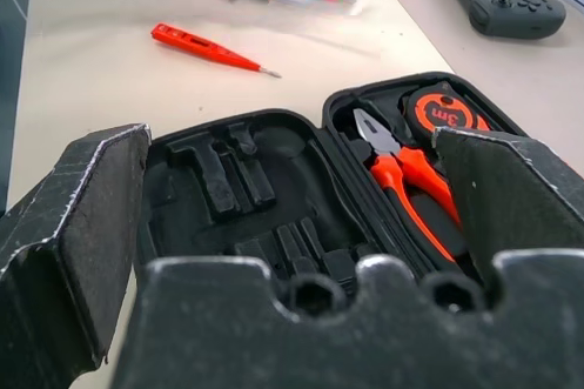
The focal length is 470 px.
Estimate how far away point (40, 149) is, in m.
0.334
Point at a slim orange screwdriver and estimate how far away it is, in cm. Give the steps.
Pixel: (167, 34)
Edge pixels: (152, 29), (280, 77)
Apparent span = √((280 − 152)² + (77 − 29)²) = 137 px
Real span ≈ 12.1 cm
Depth = focal length × real span ÷ apparent span = 470 × 12.1 ÷ 137 = 41.5 cm
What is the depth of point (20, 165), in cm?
32.2
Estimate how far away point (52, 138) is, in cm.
34.2
